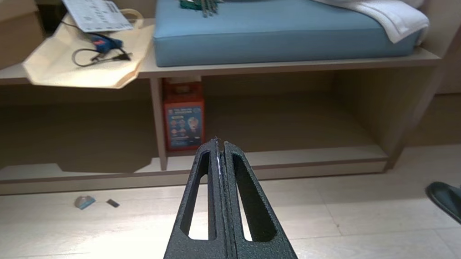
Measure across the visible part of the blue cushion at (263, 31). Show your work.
Physical size ≈ 60.0 cm
Opposite edges: (155, 31), (384, 31)
Size in the image = 384 - 155 = 229 px
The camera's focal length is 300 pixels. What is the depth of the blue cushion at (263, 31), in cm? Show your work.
Depth = focal length × physical size / size in the image = 300 × 60.0 / 229 = 78.6 cm
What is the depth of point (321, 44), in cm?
77.9
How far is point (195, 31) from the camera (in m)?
0.746
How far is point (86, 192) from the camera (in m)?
1.018
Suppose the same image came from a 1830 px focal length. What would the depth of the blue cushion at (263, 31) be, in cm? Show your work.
Depth = focal length × physical size / size in the image = 1830 × 60.0 / 229 = 479.5 cm
